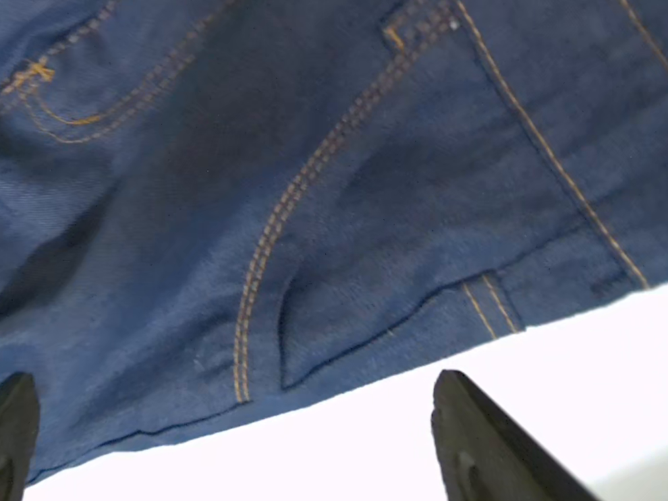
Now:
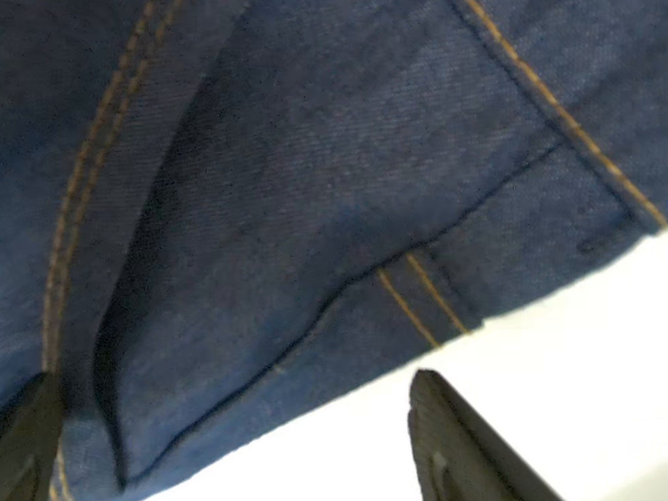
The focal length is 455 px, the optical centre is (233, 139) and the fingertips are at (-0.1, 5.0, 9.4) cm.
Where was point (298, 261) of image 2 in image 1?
[415, 266]
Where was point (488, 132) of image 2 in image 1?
[540, 209]
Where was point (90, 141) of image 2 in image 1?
[301, 175]
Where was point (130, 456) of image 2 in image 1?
[288, 372]
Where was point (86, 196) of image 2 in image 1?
[291, 206]
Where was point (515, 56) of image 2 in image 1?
[561, 168]
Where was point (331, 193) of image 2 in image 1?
[441, 228]
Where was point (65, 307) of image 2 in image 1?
[264, 271]
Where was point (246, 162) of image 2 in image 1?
[389, 202]
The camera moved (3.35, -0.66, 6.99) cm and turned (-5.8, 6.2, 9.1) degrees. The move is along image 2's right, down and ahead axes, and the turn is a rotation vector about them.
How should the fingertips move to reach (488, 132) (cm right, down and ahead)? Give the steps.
Same point in image 1: (540, 209)
Lens distortion: small, but non-square pixels can throw off triangulation
Depth by eye ≈ 8.6 cm
Right of the camera = (x − centre x) × depth / focal length = (488 − 233) × 8.6 / 455 = 4.8 cm
Down from the camera = (y − centre y) × depth / focal length = (132 − 139) × 8.6 / 455 = -0.1 cm
Offset = (right, down, depth) − fingertips = (4.8, -0.1, 8.6) − (-0.1, 5.0, 9.4) = (4.9, -5.1, -0.8) cm
Would the fingertips close on that exact spot? no
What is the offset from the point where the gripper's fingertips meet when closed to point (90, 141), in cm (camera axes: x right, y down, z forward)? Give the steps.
Same point in image 1: (301, 175)
Lens distortion: small
With the camera's turn undone = (301, 175) rotated by (5.8, -6.2, -9.1) degrees = (252, 122)
Shift in x = 252 − 90 = 162 px
Pixels from centre = 252 − 233 = 19 px
Depth = (focal length × move right − pixels from centre × move ahead) / shift = (455 × 3.35 − 19 × 6.99) / 162 = (1524.25 − 132.81) / 162 = 1391.44 / 162 = 8.6 cm
Right of the camera = (x − centre x) × depth / focal length = (90 − 233) × 8.6 / 455 = -2.7 cm
Down from the camera = (y − centre y) × depth / focal length = (141 − 139) × 8.6 / 455 = 0.0 cm
Offset = (right, down, depth) − fingertips = (-2.7, 0.0, 8.6) − (-0.1, 5.0, 9.4) = (-2.6, -5.0, -0.8) cm
Would the fingertips close on that exact spot? no
